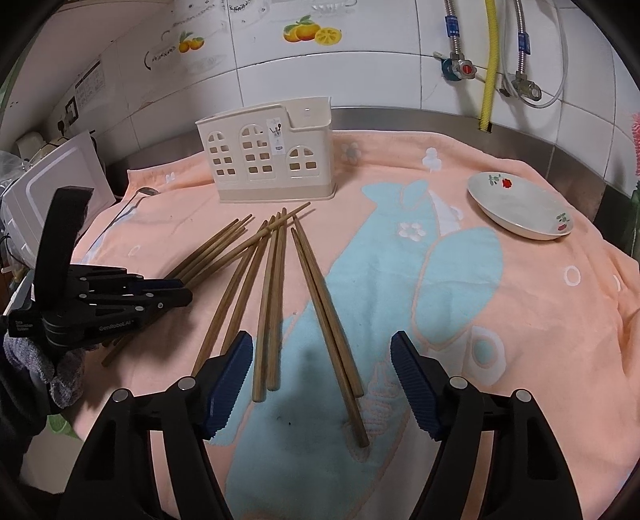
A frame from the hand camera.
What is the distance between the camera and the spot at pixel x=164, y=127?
Somewhere near 41.9 centimeters.
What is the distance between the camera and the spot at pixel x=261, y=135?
Somewhere near 28.0 centimeters.
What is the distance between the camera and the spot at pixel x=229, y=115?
Somewhere near 26.2 centimeters.
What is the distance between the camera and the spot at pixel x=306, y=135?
Somewhere near 27.8 centimeters.
